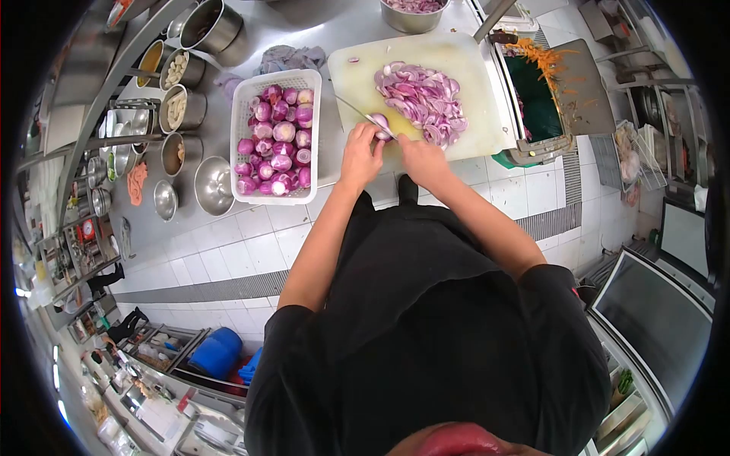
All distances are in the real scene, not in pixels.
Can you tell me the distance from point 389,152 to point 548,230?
171.4 centimetres

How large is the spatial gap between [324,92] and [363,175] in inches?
11.55

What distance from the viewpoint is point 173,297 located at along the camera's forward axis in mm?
2141

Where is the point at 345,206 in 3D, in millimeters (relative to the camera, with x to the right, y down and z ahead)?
(-45, -42, 449)

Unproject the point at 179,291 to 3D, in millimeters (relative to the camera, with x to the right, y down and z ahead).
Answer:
(-2271, 753, 2025)

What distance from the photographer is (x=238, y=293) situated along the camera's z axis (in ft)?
6.059

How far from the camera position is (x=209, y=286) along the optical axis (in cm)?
190.3

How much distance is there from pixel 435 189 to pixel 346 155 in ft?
0.630

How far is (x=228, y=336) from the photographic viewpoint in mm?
1866

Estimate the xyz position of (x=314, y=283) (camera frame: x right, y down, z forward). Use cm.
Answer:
(-9.3, 9.3, 38.1)

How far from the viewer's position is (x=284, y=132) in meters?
0.495

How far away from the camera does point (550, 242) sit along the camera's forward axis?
1.462 m

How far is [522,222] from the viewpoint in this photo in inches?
58.19

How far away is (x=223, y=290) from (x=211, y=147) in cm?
178.7

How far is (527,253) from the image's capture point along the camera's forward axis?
31.2 cm

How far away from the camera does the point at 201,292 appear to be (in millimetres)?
1946

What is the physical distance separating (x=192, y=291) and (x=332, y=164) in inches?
96.12

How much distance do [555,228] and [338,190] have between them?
1885 mm
